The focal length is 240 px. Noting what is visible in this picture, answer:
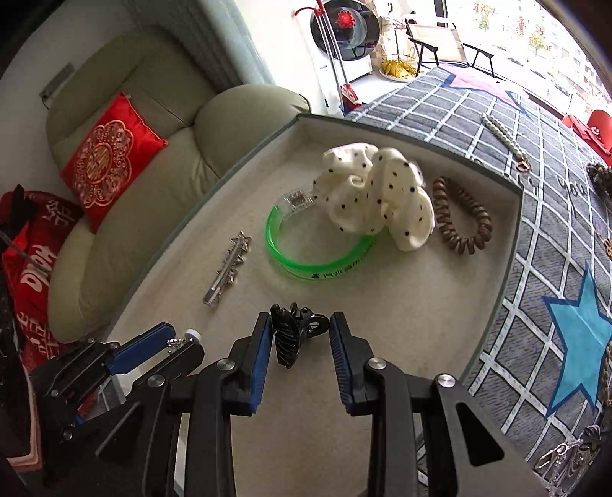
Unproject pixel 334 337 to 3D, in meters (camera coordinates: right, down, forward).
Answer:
(0.017, 0.035, 0.105)

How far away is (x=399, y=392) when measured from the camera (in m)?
0.062

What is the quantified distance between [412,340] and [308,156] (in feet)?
0.569

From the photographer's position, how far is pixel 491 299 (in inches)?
4.34

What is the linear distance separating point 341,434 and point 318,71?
4.098 feet

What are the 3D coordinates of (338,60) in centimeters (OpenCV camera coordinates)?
(18.4, -94.0, 79.1)

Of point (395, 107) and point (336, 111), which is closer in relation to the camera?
point (395, 107)

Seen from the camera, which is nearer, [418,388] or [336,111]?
[418,388]

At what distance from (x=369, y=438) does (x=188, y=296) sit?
0.536 feet

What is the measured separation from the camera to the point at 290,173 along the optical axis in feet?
0.654

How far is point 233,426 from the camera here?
0.121 metres

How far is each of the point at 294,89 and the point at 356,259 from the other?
1.008 metres

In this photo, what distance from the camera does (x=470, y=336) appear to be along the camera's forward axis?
106mm

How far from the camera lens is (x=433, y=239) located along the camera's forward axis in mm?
137

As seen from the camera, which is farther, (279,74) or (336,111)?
(336,111)

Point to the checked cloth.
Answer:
(555,268)

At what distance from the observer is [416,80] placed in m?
0.251

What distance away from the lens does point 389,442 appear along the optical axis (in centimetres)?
4.3
